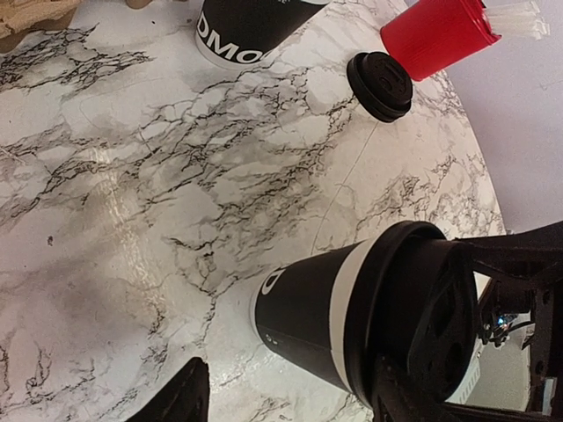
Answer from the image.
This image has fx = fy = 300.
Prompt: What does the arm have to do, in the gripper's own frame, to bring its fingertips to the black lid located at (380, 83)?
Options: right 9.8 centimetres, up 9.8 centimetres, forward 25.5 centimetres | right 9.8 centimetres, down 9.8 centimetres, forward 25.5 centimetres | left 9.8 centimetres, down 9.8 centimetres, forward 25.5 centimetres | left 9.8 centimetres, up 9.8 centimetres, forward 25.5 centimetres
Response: right 9.8 centimetres, up 9.8 centimetres, forward 25.5 centimetres

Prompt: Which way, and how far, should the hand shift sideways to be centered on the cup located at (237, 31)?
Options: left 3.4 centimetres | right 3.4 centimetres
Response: left 3.4 centimetres

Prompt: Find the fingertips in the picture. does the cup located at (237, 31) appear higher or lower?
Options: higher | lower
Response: higher

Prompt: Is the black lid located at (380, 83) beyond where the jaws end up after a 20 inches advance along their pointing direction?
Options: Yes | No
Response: No

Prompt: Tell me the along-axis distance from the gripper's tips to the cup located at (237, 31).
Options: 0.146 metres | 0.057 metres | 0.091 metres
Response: 0.146 metres

